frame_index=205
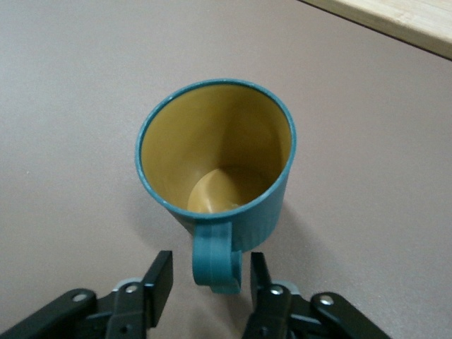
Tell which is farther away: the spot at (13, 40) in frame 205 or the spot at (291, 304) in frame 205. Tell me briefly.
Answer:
The spot at (13, 40) in frame 205 is deeper.
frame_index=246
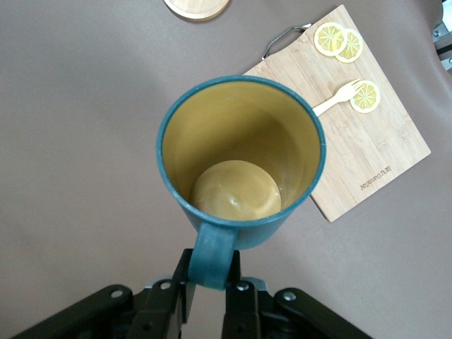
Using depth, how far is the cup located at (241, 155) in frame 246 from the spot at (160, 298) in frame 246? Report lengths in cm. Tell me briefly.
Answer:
Best guess: 13.0 cm.
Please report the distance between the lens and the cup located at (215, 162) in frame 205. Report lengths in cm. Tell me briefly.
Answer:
About 22.5 cm from the camera.
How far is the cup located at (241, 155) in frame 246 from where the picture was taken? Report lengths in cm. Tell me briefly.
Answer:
Around 21.7 cm.
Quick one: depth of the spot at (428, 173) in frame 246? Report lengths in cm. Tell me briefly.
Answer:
The camera is 54.6 cm from the spot at (428, 173) in frame 246.
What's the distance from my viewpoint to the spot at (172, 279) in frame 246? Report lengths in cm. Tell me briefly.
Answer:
It's 12.6 cm away.
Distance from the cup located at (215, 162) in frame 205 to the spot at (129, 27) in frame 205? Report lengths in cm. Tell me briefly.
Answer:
Best guess: 25.1 cm.
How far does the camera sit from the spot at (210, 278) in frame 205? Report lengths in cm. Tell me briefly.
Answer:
Depth: 12.3 cm.
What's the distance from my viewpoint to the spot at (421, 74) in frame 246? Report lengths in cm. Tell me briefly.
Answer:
Estimated at 51.8 cm.
